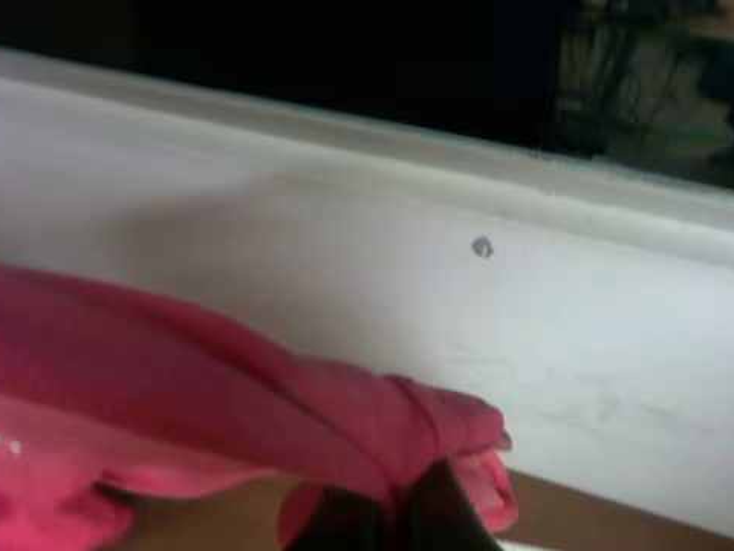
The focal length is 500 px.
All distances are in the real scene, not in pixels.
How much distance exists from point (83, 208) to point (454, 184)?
15.48 inches

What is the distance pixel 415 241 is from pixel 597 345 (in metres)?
0.180

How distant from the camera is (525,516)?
1.825ft

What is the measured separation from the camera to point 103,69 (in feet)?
1.513

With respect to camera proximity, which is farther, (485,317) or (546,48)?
(485,317)

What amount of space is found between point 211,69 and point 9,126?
209mm

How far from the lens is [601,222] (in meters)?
0.345

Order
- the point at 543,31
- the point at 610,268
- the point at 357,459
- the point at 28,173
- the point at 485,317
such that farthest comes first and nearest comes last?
the point at 28,173 > the point at 485,317 > the point at 610,268 > the point at 543,31 > the point at 357,459

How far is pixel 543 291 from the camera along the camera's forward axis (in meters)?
0.395

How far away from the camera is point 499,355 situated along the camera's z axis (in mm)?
464

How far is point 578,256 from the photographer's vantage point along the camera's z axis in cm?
36.1

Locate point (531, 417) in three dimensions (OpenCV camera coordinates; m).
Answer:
(0.174, 0.149, 0.514)

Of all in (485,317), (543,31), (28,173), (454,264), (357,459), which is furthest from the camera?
(28,173)

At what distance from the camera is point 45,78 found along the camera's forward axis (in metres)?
0.452

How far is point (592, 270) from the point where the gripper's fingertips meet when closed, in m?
0.320

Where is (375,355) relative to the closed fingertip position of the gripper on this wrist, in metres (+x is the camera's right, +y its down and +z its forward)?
(0.005, 0.051, 0.436)

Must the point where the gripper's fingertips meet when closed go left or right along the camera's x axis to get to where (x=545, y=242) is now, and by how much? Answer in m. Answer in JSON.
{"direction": "right", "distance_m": 0.129}

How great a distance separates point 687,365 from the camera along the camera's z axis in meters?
0.396

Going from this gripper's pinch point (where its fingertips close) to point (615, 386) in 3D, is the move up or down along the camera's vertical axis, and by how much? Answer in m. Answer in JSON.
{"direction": "down", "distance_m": 0.067}

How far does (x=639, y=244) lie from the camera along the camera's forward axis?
0.341 m

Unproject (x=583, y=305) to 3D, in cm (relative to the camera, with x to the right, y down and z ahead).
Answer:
(17.5, 2.4, 39.1)

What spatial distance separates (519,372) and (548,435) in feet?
0.350

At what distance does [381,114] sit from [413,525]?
37.8 cm

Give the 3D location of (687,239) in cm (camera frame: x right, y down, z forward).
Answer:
(22.2, -2.5, 33.1)

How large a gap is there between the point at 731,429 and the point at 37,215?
737 millimetres

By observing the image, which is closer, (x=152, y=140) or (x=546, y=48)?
(x=546, y=48)

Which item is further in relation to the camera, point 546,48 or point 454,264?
point 454,264
